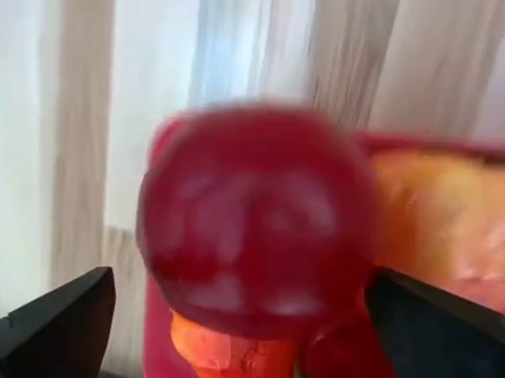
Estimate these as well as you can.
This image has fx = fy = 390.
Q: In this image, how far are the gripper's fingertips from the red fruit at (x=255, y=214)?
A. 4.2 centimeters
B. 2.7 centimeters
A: B
